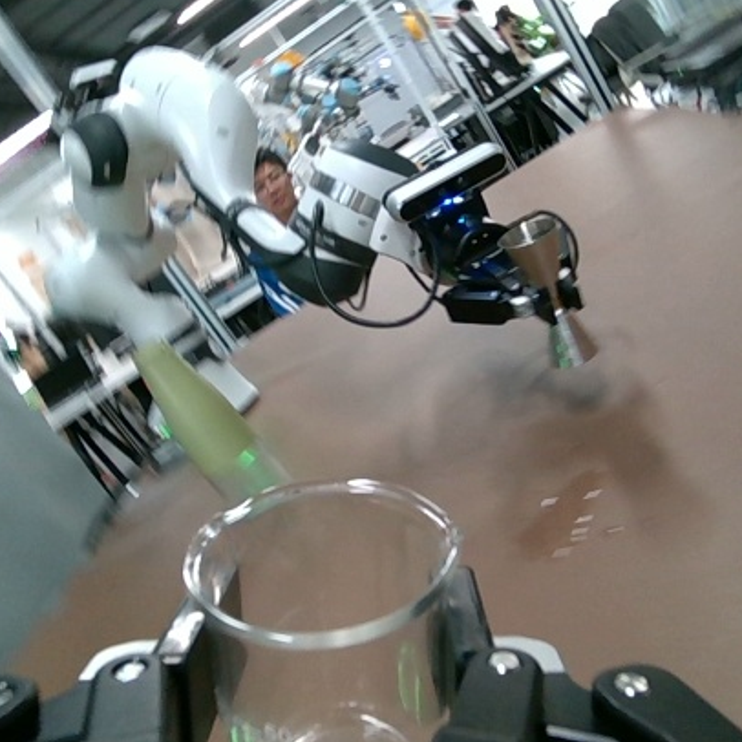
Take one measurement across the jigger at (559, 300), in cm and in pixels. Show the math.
Actual size ≈ 13.1 cm
Edge pixels: (523, 220), (588, 361)
Apparent size = √((588 - 523)² + (361 - 220)²) = 155 px
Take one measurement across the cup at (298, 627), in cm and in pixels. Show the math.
Actual size ≈ 4.1 cm
Edge pixels: (211, 627), (437, 627)
Apparent size = 437 - 211 = 226 px
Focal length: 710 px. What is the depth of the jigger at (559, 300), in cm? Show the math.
Depth = focal length × actual size / apparent size = 710 × 13.1 / 155 = 60.0 cm
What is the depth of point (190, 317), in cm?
123.1
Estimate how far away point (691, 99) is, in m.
1.36
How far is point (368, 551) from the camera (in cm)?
16.1
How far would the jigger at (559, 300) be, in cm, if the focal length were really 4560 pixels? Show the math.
Depth = focal length × actual size / apparent size = 4560 × 13.1 / 155 = 385.4 cm
